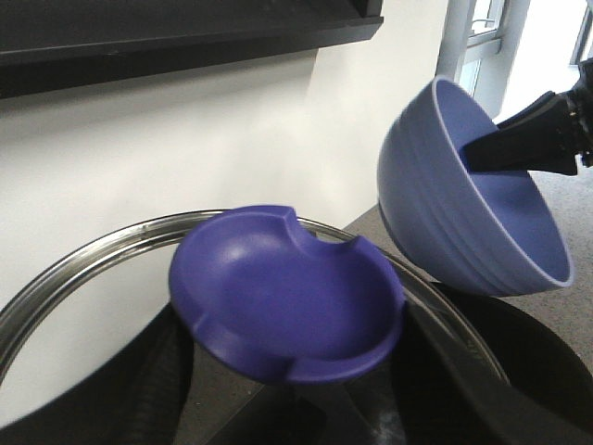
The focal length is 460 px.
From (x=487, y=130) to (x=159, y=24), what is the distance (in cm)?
24.0

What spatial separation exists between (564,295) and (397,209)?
446mm

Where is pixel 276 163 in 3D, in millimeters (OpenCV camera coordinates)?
(-24, -46, 524)

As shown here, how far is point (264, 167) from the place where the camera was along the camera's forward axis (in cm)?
50.7

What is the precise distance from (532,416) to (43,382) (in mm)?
382

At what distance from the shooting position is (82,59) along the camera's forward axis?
0.789 ft

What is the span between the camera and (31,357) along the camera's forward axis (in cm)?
34.0

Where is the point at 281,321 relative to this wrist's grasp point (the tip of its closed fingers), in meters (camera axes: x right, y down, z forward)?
(-0.004, -0.003, 0.003)

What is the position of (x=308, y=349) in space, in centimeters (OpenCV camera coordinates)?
(0.3, 3.6, 11.3)

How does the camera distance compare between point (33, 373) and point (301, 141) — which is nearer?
point (33, 373)

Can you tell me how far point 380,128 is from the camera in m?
0.713

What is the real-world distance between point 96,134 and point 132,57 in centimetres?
9.2

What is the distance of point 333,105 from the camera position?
58.0cm

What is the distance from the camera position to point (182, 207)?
422 mm

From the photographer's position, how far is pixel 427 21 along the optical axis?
2.367ft

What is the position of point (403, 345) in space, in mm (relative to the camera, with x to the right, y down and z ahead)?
(25, 34, 110)

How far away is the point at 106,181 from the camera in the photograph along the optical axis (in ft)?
1.148

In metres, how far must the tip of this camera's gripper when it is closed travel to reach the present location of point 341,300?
0.016

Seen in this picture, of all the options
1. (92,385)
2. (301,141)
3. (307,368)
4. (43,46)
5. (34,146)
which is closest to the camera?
(92,385)

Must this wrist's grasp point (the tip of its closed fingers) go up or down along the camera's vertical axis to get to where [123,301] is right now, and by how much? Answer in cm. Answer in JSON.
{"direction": "down", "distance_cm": 5.1}

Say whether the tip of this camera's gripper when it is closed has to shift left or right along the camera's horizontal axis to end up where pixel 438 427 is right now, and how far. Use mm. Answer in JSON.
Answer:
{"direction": "right", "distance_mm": 28}

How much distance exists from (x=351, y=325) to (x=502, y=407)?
5.0 cm

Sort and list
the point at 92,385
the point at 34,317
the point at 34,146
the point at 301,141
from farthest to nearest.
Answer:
the point at 301,141
the point at 34,146
the point at 34,317
the point at 92,385

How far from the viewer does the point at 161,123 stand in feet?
1.238

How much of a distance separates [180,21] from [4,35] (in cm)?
10.7

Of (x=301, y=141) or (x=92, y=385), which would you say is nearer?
(x=92, y=385)

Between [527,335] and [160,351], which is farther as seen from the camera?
[527,335]
